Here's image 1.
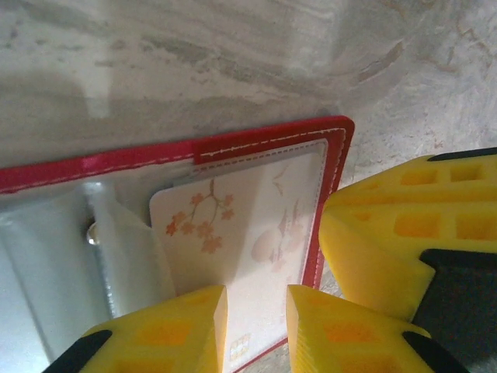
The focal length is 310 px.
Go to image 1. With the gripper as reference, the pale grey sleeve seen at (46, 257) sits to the left.
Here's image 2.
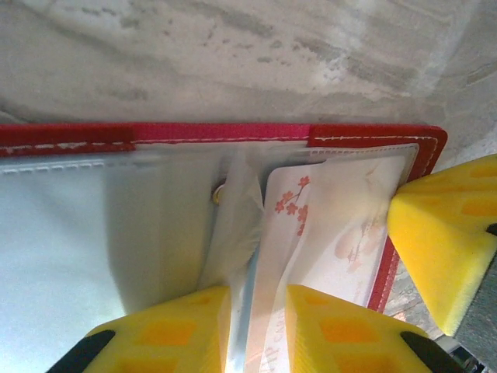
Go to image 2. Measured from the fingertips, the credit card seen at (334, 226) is 35 mm away.
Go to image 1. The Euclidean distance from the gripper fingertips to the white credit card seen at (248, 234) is 21 mm.
